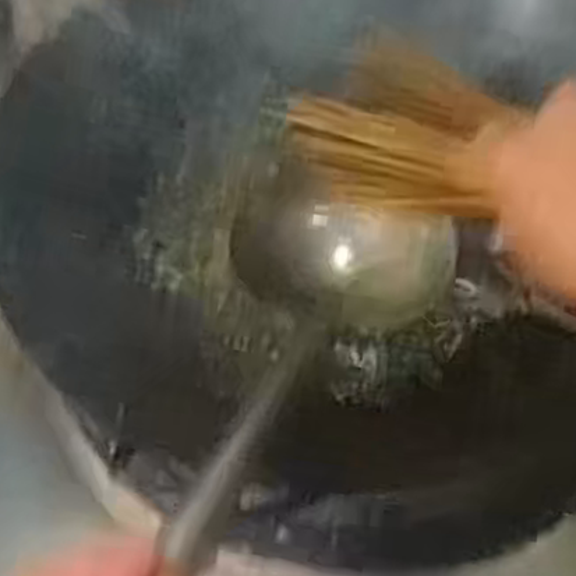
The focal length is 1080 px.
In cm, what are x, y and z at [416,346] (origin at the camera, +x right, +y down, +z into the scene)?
(8.3, 3.8, 69.5)

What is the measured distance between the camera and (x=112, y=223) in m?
0.729

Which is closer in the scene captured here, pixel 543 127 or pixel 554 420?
pixel 543 127

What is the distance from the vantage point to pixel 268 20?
30.28 inches

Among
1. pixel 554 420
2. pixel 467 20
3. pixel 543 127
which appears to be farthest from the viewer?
pixel 467 20

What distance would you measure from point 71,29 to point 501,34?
29.2cm

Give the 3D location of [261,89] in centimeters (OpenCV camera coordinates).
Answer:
(-1.8, -13.5, 77.3)

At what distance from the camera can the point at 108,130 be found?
742 mm

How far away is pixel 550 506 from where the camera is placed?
0.676m

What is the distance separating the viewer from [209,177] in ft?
2.455

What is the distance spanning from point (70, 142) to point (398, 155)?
219mm

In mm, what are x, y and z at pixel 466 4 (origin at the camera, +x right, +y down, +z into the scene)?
(124, -194, 777)

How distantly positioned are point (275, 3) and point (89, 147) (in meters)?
0.161

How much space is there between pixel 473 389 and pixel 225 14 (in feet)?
0.996

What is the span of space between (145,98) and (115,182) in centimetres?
6.1

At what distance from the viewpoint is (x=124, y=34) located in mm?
747

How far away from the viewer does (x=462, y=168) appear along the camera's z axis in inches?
23.74

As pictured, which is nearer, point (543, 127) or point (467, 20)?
point (543, 127)

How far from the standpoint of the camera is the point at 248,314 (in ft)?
2.279

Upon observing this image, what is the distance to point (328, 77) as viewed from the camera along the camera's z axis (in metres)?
0.778

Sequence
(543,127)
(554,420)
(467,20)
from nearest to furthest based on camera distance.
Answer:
(543,127), (554,420), (467,20)

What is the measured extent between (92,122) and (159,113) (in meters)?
0.045
